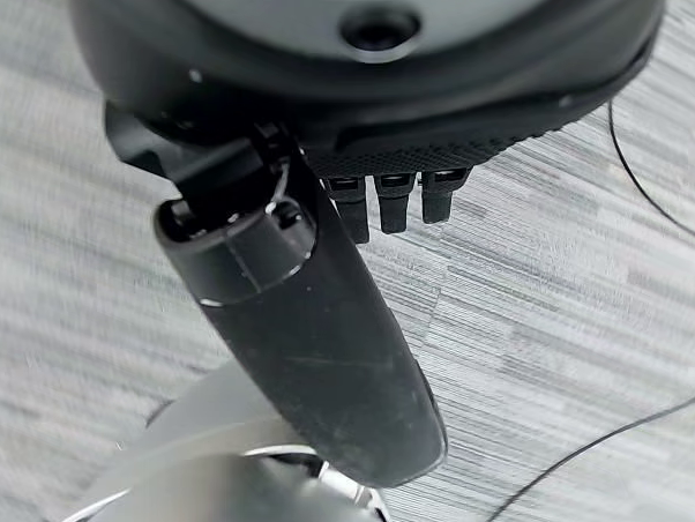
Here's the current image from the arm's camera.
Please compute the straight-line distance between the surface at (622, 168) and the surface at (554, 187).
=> ~13.9cm
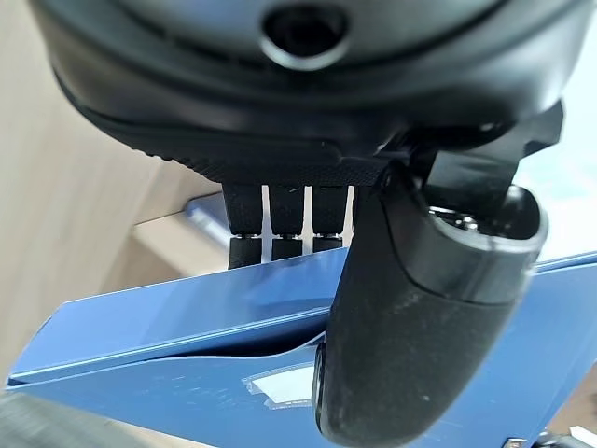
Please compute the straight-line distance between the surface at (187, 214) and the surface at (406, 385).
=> ~44.3cm
